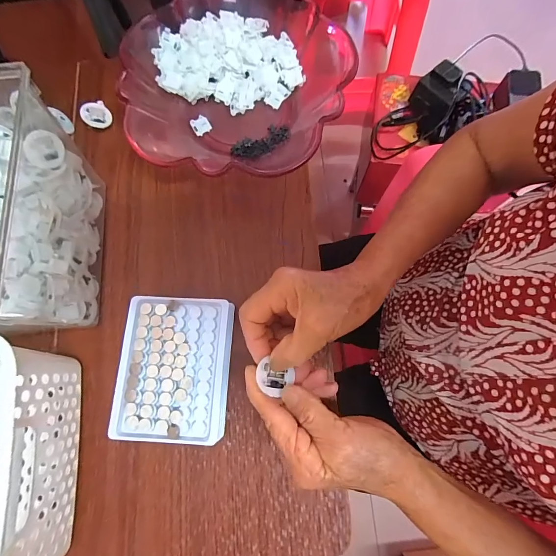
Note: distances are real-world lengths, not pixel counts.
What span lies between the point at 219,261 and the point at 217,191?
8.3cm

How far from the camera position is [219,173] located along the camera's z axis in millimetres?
323

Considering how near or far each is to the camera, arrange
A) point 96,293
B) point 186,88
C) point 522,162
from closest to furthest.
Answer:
1. point 522,162
2. point 96,293
3. point 186,88

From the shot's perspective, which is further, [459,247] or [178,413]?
[459,247]

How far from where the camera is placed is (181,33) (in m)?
0.391

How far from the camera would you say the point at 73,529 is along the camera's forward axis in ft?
0.981

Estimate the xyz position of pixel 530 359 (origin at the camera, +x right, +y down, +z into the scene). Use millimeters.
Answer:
(176, 57, 229)

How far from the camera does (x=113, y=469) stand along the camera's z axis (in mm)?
320

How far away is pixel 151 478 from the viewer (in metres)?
0.315

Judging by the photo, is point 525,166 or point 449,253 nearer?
point 525,166

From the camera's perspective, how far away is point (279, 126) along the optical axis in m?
0.391

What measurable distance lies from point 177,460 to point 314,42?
0.473 metres

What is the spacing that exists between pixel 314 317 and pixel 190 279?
18.2 cm

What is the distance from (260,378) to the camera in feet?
0.858

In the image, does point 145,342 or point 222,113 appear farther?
point 222,113

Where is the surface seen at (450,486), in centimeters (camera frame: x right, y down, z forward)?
(12.9, 15.6, 24.7)

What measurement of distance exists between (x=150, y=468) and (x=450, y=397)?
292 millimetres

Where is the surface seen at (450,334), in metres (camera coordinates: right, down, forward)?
(0.165, 0.054, 0.313)

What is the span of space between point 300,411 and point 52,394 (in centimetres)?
21.0

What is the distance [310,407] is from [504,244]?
18.9cm

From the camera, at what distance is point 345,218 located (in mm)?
950

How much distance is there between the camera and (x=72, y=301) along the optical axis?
310 mm

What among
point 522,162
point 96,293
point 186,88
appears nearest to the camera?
point 522,162
